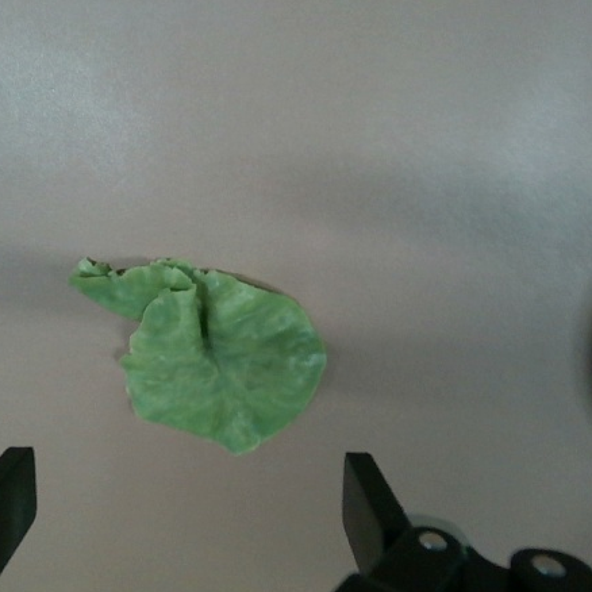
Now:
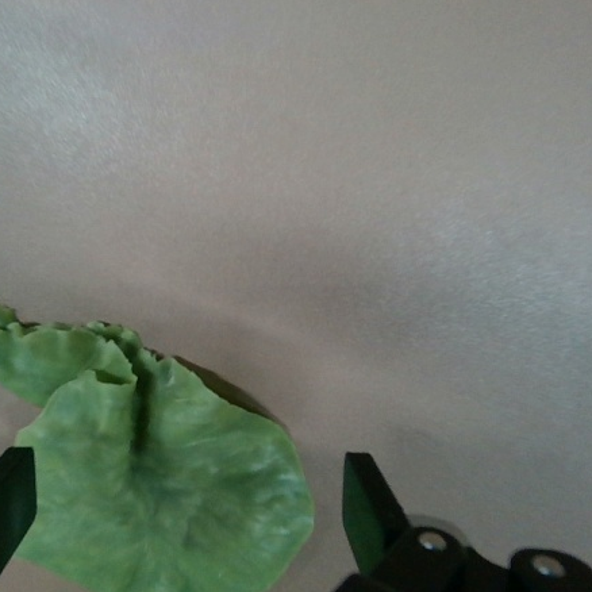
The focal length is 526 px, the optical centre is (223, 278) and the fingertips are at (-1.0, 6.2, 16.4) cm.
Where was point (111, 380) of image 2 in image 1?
[180, 289]
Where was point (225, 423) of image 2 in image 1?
[256, 303]
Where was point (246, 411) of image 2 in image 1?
[268, 292]
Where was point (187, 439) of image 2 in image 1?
[234, 317]
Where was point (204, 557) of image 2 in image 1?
[262, 391]
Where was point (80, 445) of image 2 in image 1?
[170, 334]
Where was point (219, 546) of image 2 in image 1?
[270, 382]
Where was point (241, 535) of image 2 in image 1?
[282, 371]
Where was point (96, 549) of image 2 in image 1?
[193, 401]
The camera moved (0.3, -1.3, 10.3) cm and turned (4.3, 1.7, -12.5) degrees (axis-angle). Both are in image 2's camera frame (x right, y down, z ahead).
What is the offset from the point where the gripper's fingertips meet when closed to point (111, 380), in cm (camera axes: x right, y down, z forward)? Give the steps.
Match in image 1: (180, 289)
Lens distortion: small
Corrected for the turn = (180, 289) rotated by (-4.3, -1.7, 12.5) degrees = (158, 317)
Parallax in y = 317 − 380 = -63 px
Pixels from centre = 317 − 278 = 39 px
Depth = (focal length × move down − pixels from centre × move ahead) / parallax = (526 × (-1.3) − 39 × 10.3) / (-63) = (-683.8 − 401.7) / (-63) = -1085.5 / (-63) = 17.2 cm
Right of the camera = (x − centre x) × depth / focal length = (111 − 223) × 17.2 / 526 = -3.7 cm
Down from the camera = (y − centre y) × depth / focal length = (380 − 278) × 17.2 / 526 = 3.3 cm
Offset = (right, down, depth) − fingertips = (-3.7, 3.3, 17.2) − (-1.0, 6.2, 16.4) = (-2.7, -2.9, 0.8) cm
Between the fingers? no
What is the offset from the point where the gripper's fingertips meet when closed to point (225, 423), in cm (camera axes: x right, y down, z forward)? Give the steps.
Match in image 1: (256, 303)
Lens distortion: small
Corrected for the turn = (256, 303) rotated by (-4.3, -1.7, 12.5) degrees = (230, 347)
Parallax in y = 347 − 423 = -76 px
Pixels from centre = 347 − 278 = 69 px
Depth = (focal length × move down − pixels from centre × move ahead) / parallax = (526 × (-1.3) − 69 × 10.3) / (-76) = (-683.8 − 710.7) / (-76) = -1394.5 / (-76) = 18.3 cm
Right of the camera = (x − centre x) × depth / focal length = (225 − 223) × 18.3 / 526 = 0.1 cm
Down from the camera = (y − centre y) × depth / focal length = (423 − 278) × 18.3 / 526 = 5.0 cm
Offset = (right, down, depth) − fingertips = (0.1, 5.0, 18.3) − (-1.0, 6.2, 16.4) = (1.1, -1.2, 1.9) cm
Between the fingers? no
